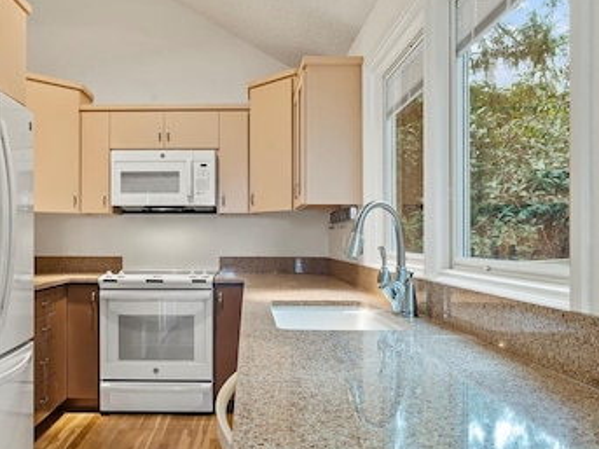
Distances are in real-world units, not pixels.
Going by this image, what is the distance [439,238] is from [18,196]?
1566 millimetres

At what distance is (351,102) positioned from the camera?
297 cm

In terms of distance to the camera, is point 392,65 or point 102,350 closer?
point 392,65

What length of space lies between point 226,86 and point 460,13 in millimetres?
2454

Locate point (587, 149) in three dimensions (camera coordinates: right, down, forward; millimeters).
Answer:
(501, -131, 1015)

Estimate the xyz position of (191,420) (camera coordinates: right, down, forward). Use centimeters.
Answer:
(-69, 122, 323)

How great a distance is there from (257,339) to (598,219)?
2.57 feet

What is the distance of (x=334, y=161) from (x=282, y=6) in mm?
923

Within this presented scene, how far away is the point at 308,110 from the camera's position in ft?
9.69

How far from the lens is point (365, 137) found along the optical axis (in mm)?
2897

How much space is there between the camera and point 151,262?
13.1 feet

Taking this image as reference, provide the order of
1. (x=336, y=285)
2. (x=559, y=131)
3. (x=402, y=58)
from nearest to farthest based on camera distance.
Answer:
(x=559, y=131) → (x=402, y=58) → (x=336, y=285)

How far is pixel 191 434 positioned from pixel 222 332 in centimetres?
65

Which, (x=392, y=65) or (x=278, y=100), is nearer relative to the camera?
(x=392, y=65)

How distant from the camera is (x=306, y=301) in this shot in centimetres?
223

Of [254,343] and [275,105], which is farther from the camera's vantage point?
[275,105]

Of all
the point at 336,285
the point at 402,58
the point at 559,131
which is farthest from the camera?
the point at 336,285

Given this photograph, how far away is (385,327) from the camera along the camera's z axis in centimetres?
171

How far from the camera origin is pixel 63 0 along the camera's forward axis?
155 inches

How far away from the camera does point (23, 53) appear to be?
218cm

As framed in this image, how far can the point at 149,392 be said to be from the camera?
10.7 ft

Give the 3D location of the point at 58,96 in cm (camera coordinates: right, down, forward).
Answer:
(-165, -87, 349)

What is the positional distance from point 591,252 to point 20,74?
2137 mm
